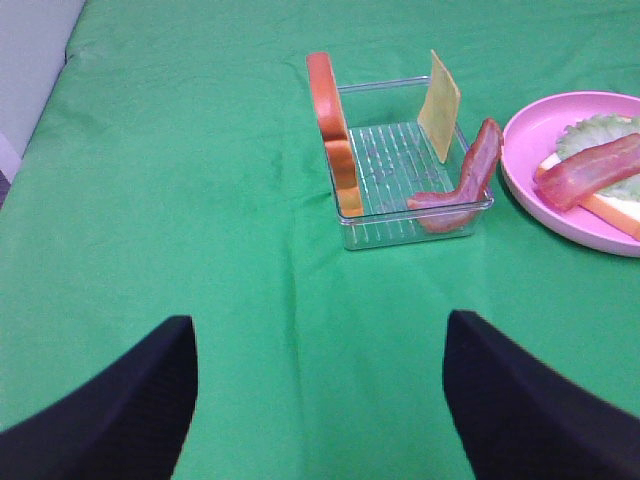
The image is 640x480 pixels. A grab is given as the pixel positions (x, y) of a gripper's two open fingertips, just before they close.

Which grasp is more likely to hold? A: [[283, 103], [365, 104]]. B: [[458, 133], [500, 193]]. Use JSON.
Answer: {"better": "A", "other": "off_balance"}

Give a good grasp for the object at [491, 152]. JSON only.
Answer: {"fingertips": [[294, 98], [350, 101]]}

